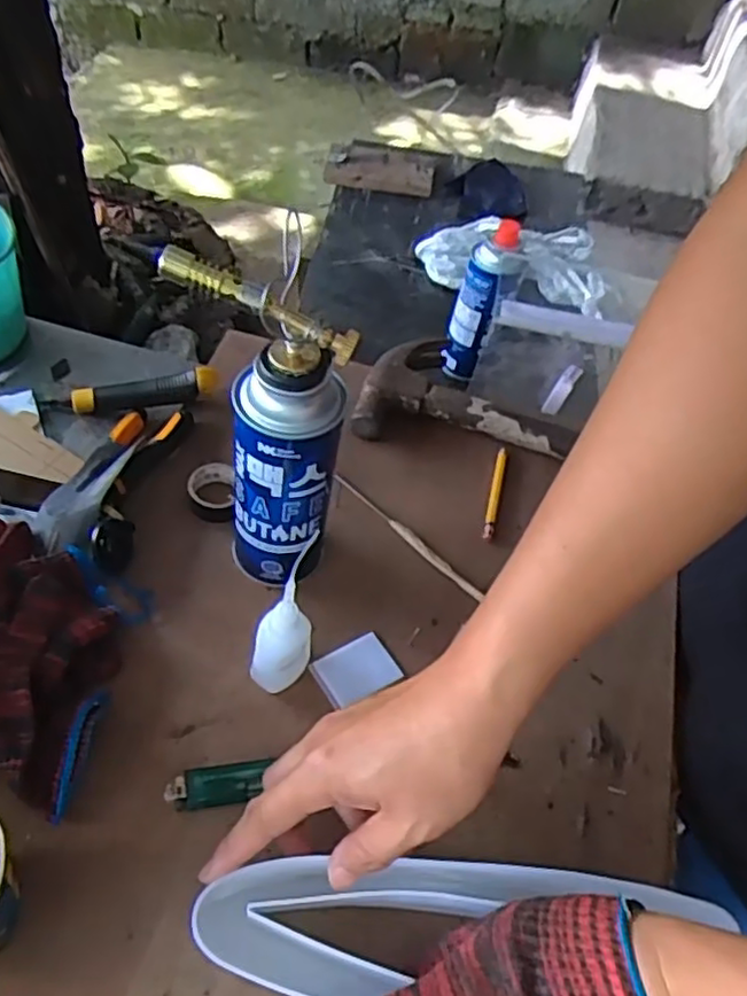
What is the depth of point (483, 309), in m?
0.869
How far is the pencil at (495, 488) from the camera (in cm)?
59.4
